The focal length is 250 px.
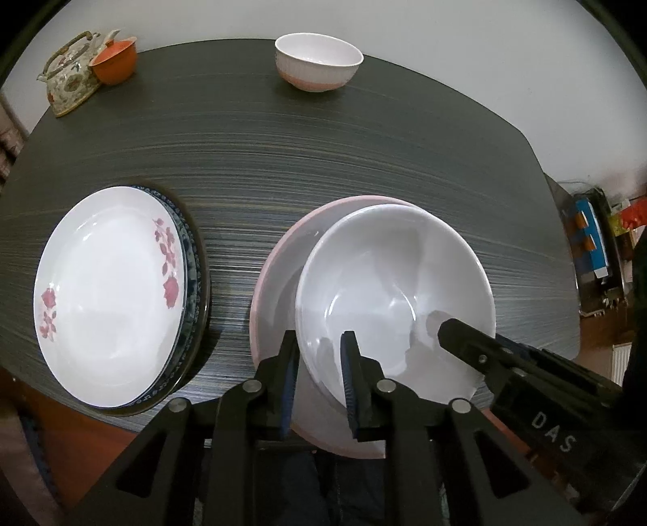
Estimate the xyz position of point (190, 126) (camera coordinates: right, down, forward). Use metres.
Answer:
(-0.151, -0.167, 0.210)

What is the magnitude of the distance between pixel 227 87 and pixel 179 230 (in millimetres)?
238

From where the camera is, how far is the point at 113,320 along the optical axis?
139 millimetres

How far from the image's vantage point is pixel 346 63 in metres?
0.252

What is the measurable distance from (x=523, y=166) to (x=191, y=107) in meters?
0.632

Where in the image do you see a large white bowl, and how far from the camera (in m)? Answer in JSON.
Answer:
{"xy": [396, 283], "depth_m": 0.167}

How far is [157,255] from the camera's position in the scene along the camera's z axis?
15.8cm

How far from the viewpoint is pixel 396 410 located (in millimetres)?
66

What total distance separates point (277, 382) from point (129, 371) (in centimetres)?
14.3

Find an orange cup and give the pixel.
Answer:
(113, 61)

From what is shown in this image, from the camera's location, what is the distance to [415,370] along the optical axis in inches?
6.00

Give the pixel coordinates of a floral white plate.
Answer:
[109, 291]

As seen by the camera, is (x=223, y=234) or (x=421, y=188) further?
(x=421, y=188)

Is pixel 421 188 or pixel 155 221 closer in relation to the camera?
pixel 155 221

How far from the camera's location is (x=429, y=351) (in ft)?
0.507

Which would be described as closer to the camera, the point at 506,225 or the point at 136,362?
the point at 136,362

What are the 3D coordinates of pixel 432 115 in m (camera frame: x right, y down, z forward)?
(0.181, -0.267, 0.322)

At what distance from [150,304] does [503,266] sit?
0.379m

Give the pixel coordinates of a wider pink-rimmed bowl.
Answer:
[279, 263]

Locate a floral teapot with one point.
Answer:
[71,73]

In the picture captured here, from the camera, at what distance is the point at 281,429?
0.064 metres

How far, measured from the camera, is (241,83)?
246 mm

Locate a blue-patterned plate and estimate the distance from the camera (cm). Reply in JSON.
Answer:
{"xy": [194, 259], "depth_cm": 15.1}
